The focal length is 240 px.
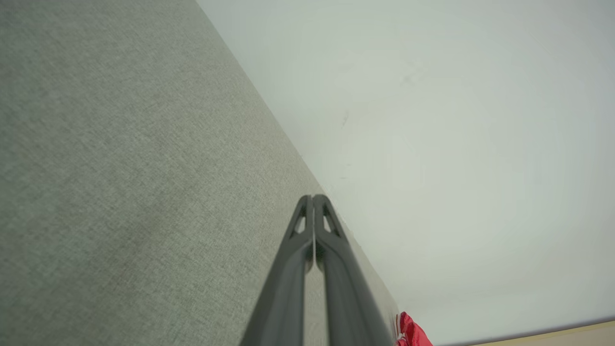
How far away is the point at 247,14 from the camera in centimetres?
48.3

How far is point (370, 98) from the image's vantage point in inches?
21.87

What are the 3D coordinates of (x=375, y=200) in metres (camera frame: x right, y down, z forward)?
(0.213, 0.105, 0.723)

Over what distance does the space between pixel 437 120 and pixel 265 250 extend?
0.536 m

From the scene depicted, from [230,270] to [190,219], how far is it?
0.158 feet

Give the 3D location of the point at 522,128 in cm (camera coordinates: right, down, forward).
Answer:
(52.9, -9.0, 55.6)

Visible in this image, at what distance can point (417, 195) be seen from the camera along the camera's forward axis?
69.6cm

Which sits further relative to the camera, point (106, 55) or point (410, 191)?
point (410, 191)

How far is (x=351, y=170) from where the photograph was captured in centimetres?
67.2

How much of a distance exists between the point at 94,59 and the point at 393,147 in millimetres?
598

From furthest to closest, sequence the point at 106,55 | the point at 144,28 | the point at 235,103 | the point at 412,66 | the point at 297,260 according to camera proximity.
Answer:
the point at 412,66 → the point at 235,103 → the point at 144,28 → the point at 106,55 → the point at 297,260

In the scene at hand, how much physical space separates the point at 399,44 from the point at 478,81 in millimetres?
199

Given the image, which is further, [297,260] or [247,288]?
[247,288]

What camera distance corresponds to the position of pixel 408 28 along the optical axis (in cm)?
47.1

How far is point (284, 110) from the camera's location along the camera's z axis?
59.0cm

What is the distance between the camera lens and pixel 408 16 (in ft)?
1.508

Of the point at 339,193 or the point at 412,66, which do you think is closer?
the point at 412,66

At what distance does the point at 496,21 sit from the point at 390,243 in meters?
0.675

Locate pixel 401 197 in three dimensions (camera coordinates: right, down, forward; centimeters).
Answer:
(28.7, 9.6, 70.6)

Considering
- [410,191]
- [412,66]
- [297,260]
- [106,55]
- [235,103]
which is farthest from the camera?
[410,191]

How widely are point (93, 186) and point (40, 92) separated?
0.056 m

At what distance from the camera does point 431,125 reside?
1.894ft

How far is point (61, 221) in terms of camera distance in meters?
0.106
